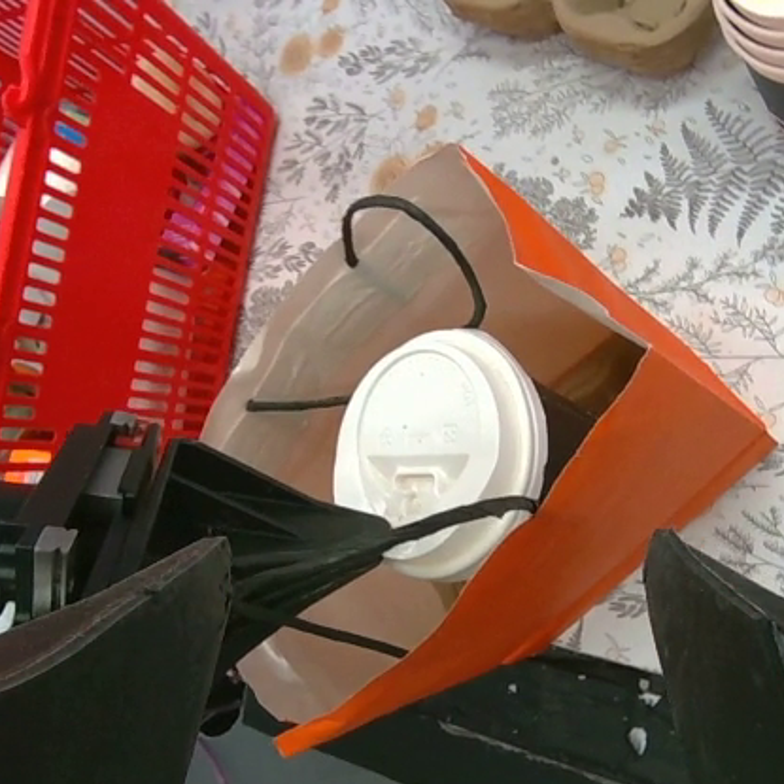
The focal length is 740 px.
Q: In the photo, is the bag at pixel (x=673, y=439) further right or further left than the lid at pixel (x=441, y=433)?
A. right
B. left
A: A
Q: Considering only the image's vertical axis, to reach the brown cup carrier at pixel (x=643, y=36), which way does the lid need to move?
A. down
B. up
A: B
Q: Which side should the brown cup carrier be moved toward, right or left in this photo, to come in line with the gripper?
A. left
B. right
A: A
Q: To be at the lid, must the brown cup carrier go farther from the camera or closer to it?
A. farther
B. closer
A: B
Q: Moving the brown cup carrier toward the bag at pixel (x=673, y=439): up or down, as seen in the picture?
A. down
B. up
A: A
